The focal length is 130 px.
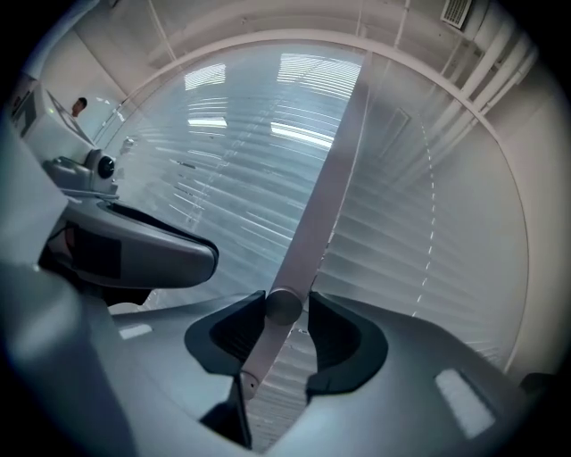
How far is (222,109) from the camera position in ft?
0.78

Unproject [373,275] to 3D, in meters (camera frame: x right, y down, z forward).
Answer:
(0.102, 0.058, 0.137)

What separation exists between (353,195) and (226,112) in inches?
12.49

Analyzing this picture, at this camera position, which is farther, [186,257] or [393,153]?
[393,153]

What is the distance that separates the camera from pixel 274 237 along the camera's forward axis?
0.16 meters

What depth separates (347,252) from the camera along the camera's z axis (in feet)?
0.48

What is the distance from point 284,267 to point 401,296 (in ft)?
0.53

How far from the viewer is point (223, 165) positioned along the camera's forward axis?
0.20 meters

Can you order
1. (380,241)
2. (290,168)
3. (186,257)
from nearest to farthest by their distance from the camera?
1. (186,257)
2. (380,241)
3. (290,168)

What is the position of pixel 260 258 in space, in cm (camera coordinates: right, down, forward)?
(-3.1, 3.9, 15.7)

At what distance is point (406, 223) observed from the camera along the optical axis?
0.488ft

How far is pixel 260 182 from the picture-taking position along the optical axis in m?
0.18

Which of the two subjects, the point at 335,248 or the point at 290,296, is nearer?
the point at 290,296

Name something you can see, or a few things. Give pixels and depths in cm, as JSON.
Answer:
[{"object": "small round knob", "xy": [283, 306], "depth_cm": 9.9}]

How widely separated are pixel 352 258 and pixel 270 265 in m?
0.10

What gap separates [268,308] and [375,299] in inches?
4.90

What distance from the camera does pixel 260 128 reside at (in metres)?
0.21

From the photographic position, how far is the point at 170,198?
0.19 m
